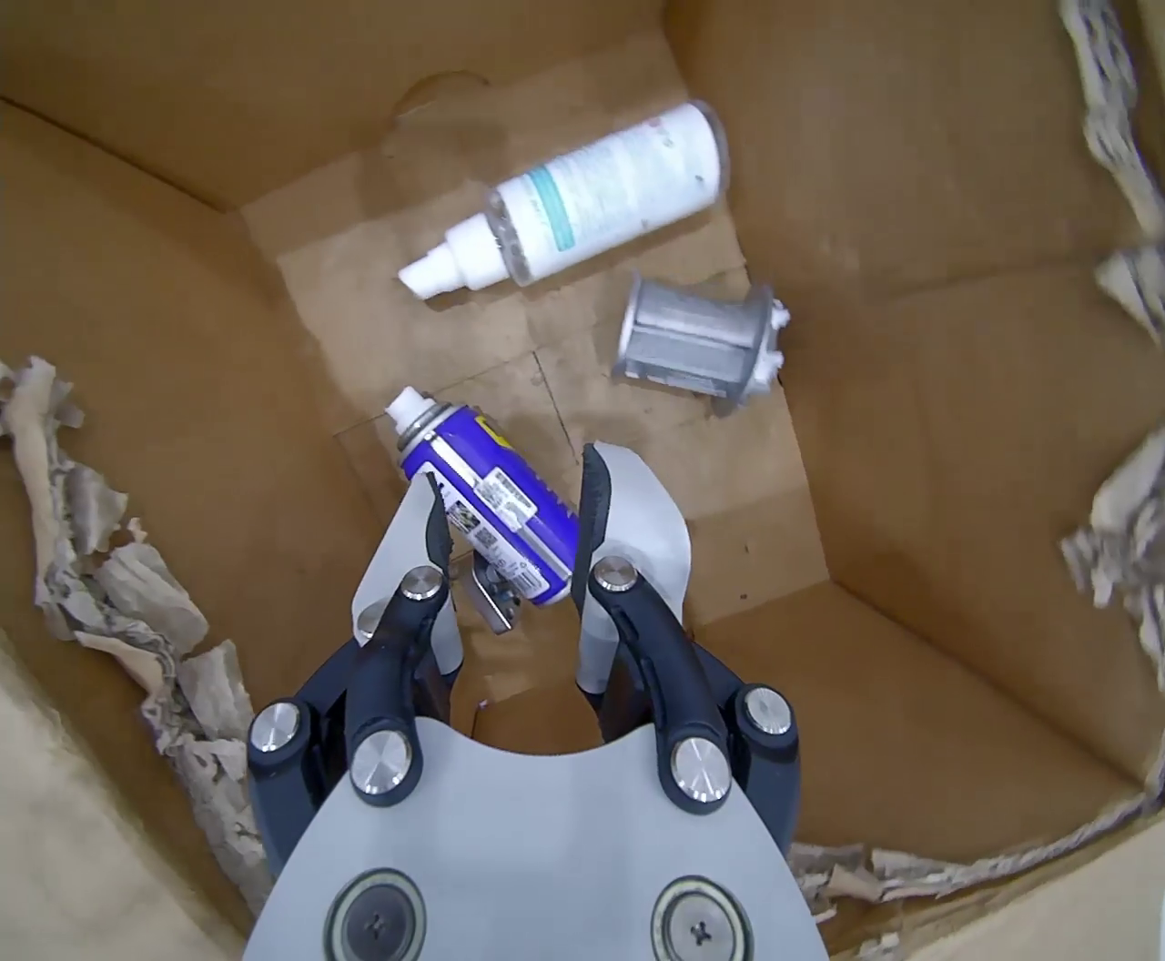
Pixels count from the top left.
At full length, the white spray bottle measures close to 5.7 in.
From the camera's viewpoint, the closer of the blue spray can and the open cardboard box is the open cardboard box.
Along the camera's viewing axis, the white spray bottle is 6.6 in out.
